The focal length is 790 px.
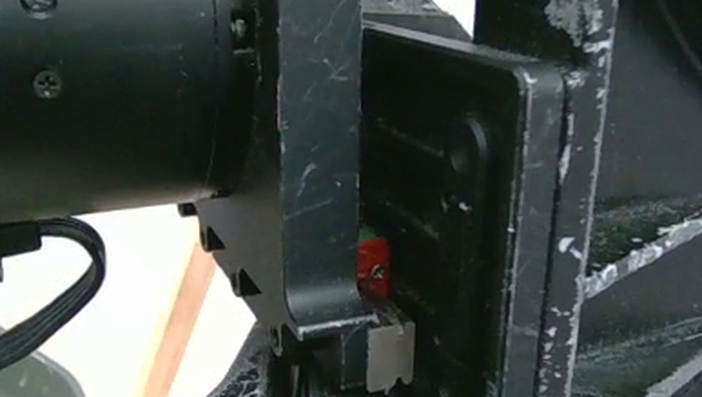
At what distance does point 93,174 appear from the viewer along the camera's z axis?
100mm

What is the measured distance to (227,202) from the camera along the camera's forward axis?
0.116 metres

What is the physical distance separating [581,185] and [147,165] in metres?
0.054

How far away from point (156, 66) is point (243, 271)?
0.034 metres

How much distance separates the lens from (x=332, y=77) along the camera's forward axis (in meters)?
0.090

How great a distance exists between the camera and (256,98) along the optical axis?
97mm

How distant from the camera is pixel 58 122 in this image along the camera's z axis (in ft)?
0.303

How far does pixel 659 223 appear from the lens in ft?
0.345

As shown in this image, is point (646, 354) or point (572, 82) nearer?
point (572, 82)

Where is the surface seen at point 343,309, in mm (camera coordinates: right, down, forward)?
(-1, 14, 99)

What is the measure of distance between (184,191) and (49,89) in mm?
26

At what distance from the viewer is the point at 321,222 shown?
96 mm

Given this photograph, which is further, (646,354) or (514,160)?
(646,354)

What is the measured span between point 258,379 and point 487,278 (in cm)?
3.9

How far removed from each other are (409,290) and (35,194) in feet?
0.164

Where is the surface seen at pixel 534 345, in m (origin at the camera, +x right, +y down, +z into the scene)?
(0.019, 0.016, 0.083)

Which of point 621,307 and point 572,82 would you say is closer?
point 572,82

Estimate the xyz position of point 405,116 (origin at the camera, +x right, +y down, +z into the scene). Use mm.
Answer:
(7, -10, 101)

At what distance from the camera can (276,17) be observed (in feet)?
0.284

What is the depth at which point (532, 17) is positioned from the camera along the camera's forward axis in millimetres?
82
